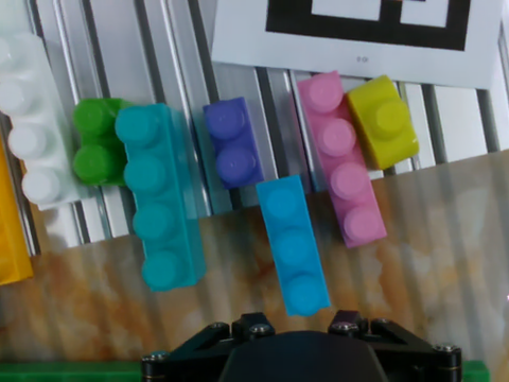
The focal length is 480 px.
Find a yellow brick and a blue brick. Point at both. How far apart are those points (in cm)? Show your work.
Yellow brick: at (379, 107), depth ~ 31.2 cm
Blue brick: at (280, 192), depth ~ 31.4 cm
Difference in the image plane ~ 8.5 cm
Depth difference = 31.4 - 31.2 = 0.2 cm
Distance = sqrt(difference in the image plane**2 + depth difference**2) = sqrt(8.5**2 + 0.2**2) = 8.5 cm
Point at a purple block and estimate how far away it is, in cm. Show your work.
Position in the image: (228, 121)
Opposite edges: (223, 101), (242, 185)
Span in the image = sqrt((242 - 223)**2 + (185 - 101)**2) = 86 px
Actual span ~ 5.9 cm
Depth = focal length * actual span / span in the image = 480 * 5.9 / 86 = 32.9 cm
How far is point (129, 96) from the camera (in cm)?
36.6
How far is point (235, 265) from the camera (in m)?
0.37
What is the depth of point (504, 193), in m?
0.37
